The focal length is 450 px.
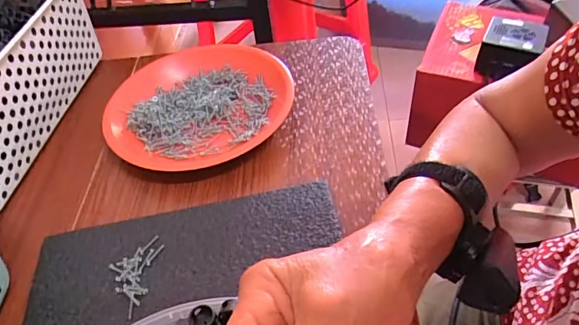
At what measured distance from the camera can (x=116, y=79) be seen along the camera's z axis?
22.83 inches

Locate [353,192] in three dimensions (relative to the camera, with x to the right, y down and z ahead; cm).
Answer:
(5.5, 2.6, 39.2)

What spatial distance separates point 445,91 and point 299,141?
27.0 centimetres

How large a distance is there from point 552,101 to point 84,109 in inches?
18.66

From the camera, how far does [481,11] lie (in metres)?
0.686

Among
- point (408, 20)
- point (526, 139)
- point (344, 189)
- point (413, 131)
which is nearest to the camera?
point (526, 139)

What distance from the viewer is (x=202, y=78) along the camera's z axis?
510 millimetres

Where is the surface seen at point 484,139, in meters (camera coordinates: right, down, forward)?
(0.142, -0.017, 0.329)

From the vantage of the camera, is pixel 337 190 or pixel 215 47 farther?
pixel 215 47

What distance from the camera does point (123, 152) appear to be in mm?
427

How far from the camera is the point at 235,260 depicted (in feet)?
1.160

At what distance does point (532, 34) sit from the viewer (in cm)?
57.0

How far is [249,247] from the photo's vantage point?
0.361 meters

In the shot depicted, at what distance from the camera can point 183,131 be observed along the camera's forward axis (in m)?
0.459

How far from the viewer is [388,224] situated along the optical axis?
244 mm

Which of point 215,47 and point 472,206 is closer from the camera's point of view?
point 472,206

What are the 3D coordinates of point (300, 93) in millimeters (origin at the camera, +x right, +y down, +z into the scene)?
(12, -76, 496)

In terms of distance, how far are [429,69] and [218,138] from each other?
0.327 meters

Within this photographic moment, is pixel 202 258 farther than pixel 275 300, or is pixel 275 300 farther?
pixel 202 258

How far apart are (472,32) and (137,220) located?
0.548 meters

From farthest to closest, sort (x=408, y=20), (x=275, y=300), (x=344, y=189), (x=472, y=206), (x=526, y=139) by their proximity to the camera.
(x=408, y=20) → (x=344, y=189) → (x=526, y=139) → (x=472, y=206) → (x=275, y=300)

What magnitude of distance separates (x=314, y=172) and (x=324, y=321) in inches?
8.67

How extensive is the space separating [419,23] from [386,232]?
125.0cm
